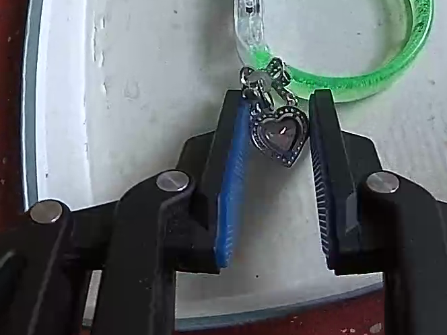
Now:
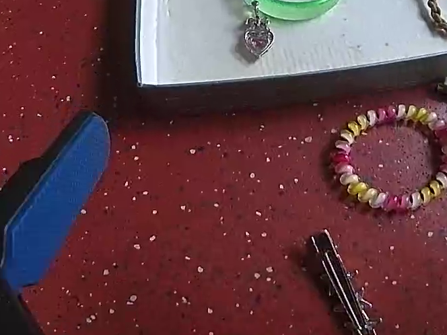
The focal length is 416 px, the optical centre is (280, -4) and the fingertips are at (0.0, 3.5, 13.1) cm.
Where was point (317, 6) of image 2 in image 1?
[386, 71]
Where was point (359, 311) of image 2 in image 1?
out of view
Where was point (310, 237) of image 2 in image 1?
out of view
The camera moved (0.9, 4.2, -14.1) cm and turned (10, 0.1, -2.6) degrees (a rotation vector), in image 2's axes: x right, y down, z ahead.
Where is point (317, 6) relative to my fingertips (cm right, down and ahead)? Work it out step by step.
Same point in image 1: (386, 71)
Lens distortion: small
Corrected for the turn = (386, 71) rotated by (-10, -0.1, 2.6) degrees = (385, 154)
Shift in y = 154 - 6 = 148 px
Pixels from centre = 154 - (-4) = 158 px
Depth = (focal length × move down - pixels from centre × move ahead) / shift = (416 × 4.2 - 158 × (-14.1)) / 148 = (1747.2 - (-2227.8)) / 148 = 3975 / 148 = 26.9 cm
Right of the camera = (x - centre x) × depth / focal length = (317 - 280) × 26.9 / 416 = 2.4 cm
Down from the camera = (y - centre y) × depth / focal length = (6 - (-4)) × 26.9 / 416 = 0.6 cm
From the fingertips = (right, down, depth) - fingertips = (2.4, 0.6, 26.9) - (0.0, 3.5, 13.1) = (2.4, -2.9, 13.8) cm
If I closed now, would that point be between the fingertips? no
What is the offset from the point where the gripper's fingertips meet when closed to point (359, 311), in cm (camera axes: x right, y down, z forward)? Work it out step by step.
Same point in image 1: out of view, so can't triangulate
Depth by eye ≈ 15.0 cm
Right of the camera ≈ 3.7 cm
Down from the camera ≈ 14.6 cm
From the fingertips = (right, down, depth) - fingertips = (3.7, 14.6, 15.0) - (0.0, 3.5, 13.1) = (3.7, 11.1, 1.9) cm
If I closed now, would that point be between the fingertips? no
